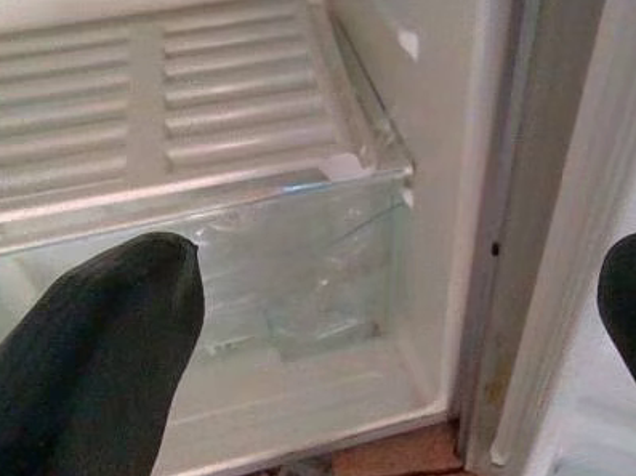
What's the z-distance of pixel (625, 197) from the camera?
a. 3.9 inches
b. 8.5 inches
b
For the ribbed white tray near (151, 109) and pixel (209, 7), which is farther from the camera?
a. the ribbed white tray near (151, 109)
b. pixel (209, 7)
b
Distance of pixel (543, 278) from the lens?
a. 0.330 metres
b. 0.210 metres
a
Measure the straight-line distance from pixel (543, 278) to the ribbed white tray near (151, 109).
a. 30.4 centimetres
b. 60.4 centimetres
a
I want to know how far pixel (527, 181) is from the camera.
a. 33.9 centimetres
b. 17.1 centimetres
a
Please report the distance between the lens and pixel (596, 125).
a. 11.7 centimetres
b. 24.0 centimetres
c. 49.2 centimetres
b
